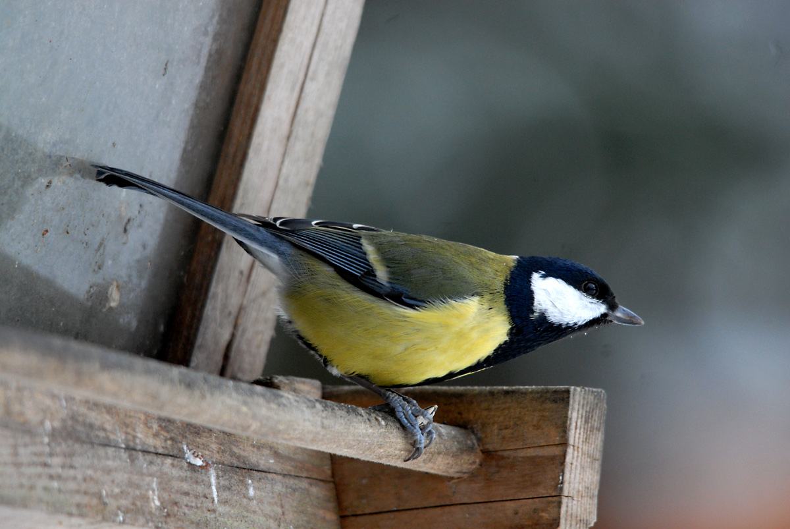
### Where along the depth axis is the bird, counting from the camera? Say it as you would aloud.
two hundred forty-four millimetres

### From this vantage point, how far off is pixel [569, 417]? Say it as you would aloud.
two hundred twenty-nine millimetres

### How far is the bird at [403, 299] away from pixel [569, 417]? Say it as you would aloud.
forty-eight millimetres

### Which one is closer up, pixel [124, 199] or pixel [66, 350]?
pixel [66, 350]

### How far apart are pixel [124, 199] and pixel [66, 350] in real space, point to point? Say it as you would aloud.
eighty-four millimetres

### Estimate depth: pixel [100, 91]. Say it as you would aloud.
two hundred fifteen millimetres

